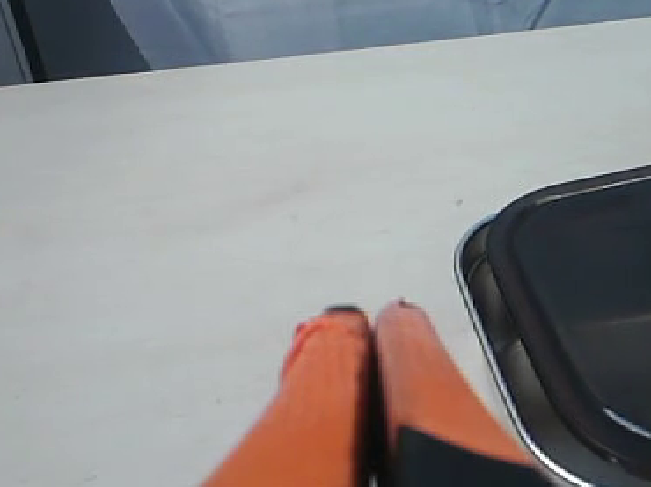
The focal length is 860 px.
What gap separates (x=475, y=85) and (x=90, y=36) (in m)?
0.543

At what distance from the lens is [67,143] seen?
0.592 m

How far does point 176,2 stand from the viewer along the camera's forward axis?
72.8 centimetres

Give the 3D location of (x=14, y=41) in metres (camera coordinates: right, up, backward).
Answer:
(-0.348, 0.227, -0.971)

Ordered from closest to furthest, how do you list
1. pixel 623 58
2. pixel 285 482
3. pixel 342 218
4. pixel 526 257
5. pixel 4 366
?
pixel 285 482 < pixel 526 257 < pixel 4 366 < pixel 342 218 < pixel 623 58

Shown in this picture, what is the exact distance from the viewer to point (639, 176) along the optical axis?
14.17 inches

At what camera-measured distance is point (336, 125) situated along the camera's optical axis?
0.569m

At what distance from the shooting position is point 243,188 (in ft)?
1.708

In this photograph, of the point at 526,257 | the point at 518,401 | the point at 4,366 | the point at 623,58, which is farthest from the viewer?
the point at 623,58

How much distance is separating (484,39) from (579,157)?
0.183 meters

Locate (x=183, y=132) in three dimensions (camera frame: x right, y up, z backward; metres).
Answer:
(-0.096, 0.075, -0.585)

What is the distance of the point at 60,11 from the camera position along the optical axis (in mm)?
954

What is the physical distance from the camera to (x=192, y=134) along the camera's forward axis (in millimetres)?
582

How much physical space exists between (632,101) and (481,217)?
0.159m

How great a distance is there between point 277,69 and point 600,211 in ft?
1.130

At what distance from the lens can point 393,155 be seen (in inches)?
20.90

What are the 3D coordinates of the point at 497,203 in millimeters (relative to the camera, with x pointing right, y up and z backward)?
(95, 22, -478)

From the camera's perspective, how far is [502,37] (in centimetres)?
65.0

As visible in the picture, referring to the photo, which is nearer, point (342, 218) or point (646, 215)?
point (646, 215)

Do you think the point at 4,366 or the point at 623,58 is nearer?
the point at 4,366

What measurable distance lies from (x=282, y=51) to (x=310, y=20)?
0.039m

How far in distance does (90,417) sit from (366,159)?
0.745 feet
